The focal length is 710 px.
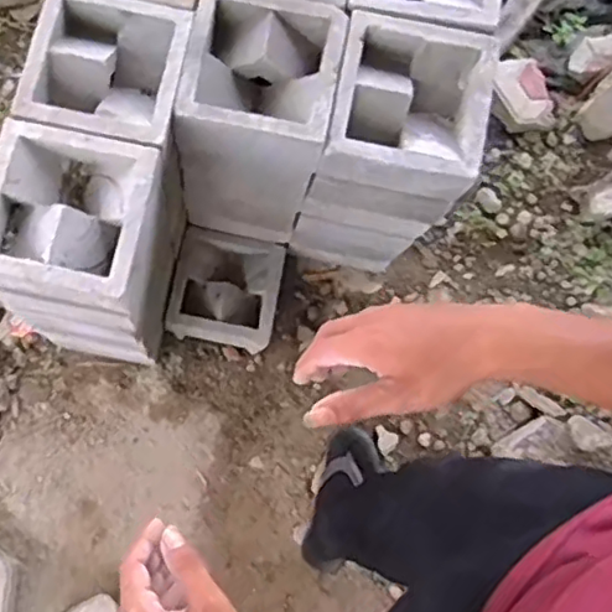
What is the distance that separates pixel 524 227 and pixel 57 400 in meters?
1.032

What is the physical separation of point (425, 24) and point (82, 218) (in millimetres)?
517

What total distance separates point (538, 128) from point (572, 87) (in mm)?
124

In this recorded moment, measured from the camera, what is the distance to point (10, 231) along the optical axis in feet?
2.896

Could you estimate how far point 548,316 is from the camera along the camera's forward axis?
477mm

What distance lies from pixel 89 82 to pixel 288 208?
402 mm

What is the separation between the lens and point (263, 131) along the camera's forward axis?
90.0 centimetres

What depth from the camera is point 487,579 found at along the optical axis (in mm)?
665

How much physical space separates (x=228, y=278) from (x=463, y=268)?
19.48 inches

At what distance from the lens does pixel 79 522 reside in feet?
4.321

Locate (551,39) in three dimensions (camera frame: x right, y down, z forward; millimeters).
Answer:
(535, -595, 1643)

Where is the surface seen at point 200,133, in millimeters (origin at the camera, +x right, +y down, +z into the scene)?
(-145, -232, 935)

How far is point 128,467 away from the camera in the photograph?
1360mm

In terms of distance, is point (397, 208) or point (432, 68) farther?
point (397, 208)

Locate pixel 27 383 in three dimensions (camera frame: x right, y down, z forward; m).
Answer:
(-0.556, 0.153, 1.362)

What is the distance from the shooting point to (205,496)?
137.2 cm

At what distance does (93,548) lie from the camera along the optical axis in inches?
51.69

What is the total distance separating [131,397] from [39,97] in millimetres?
682

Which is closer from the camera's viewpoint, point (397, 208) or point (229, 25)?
point (229, 25)

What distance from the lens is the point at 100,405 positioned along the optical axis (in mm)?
1382
